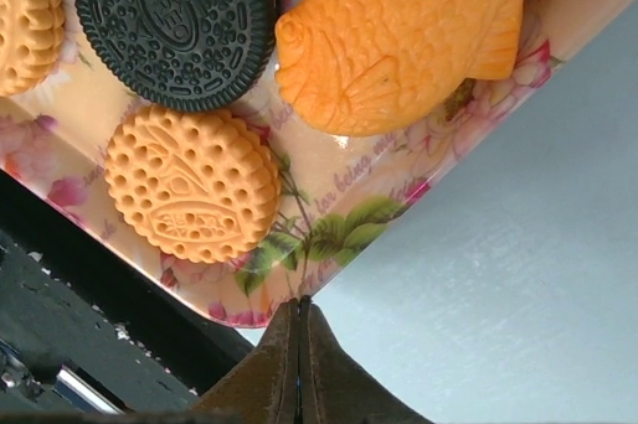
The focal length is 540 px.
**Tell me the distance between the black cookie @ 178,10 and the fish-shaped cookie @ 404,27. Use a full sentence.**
Going straight from the black cookie @ 178,10 to the fish-shaped cookie @ 404,27 covers 5.1cm.

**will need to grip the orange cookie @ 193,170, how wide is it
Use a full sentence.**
The breadth of the orange cookie @ 193,170 is about 5.1cm.

